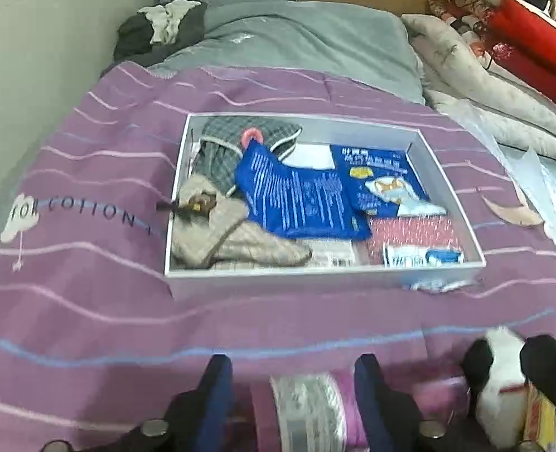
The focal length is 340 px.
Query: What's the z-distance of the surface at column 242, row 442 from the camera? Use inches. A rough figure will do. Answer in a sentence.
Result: The distance between the lens and the surface at column 242, row 442 is 7 in.
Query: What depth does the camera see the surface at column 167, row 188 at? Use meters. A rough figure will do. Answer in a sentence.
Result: Measured from the camera, the surface at column 167, row 188 is 0.30 m away.
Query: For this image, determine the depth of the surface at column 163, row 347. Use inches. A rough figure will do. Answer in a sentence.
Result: The camera is separated from the surface at column 163, row 347 by 8 in.
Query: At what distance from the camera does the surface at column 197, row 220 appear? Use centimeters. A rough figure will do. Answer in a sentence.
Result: The surface at column 197, row 220 appears at a camera distance of 25 cm.
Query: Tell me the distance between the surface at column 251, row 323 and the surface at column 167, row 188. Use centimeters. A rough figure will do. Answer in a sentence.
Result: The segment joining the surface at column 251, row 323 and the surface at column 167, row 188 has a length of 15 cm.
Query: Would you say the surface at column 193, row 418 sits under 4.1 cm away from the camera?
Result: no
